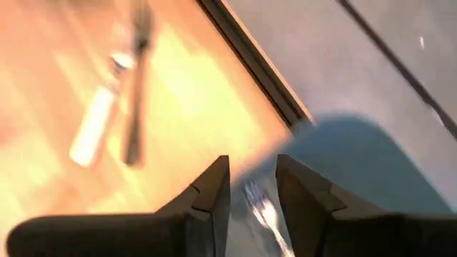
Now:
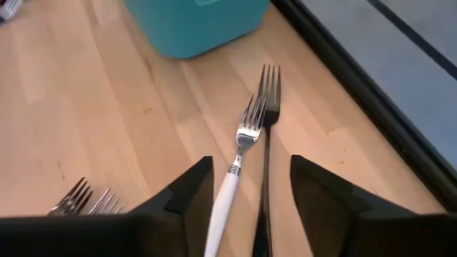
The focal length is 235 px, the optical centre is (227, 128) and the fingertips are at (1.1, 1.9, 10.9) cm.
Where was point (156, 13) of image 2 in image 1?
out of view
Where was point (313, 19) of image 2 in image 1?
out of view
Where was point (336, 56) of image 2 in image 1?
out of view
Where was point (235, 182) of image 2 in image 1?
[112, 101]
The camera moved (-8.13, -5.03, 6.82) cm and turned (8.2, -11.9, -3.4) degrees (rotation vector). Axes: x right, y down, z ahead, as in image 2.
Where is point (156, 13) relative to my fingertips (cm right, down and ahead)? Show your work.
Match in image 1: out of view, so can't triangulate
Estimated depth ≈ 20.9 cm
Right of the camera ≈ -6.4 cm
Down from the camera ≈ -10.4 cm
From the fingertips = (right, down, depth) - fingertips = (-6.4, -10.4, 20.9) - (1.1, 1.9, 10.9) = (-7.5, -12.3, 10.0) cm
If I closed now, would that point be between the fingertips? no
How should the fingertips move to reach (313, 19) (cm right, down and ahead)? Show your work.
Match in image 1: out of view, so can't triangulate
Estimated depth ≈ 28.3 cm
Right of the camera ≈ 10.4 cm
Down from the camera ≈ -13.3 cm
From the fingertips = (right, down, depth) - fingertips = (10.4, -13.3, 28.3) - (1.1, 1.9, 10.9) = (9.3, -15.2, 17.4) cm
If I closed now, would that point be between the fingertips? no
